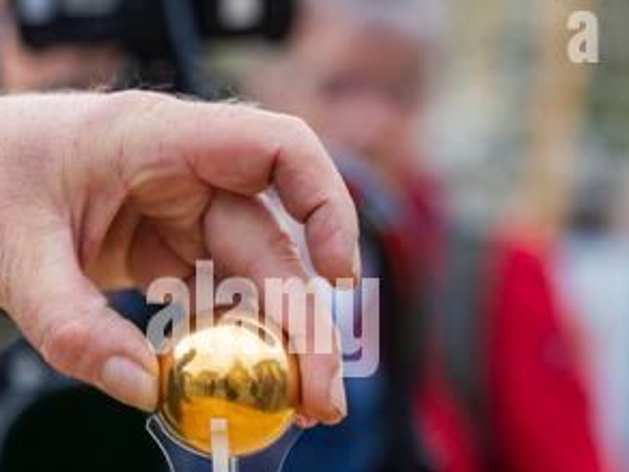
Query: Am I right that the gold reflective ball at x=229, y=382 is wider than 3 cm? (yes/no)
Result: yes
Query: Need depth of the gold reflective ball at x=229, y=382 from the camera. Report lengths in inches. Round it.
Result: Approximately 29 in.
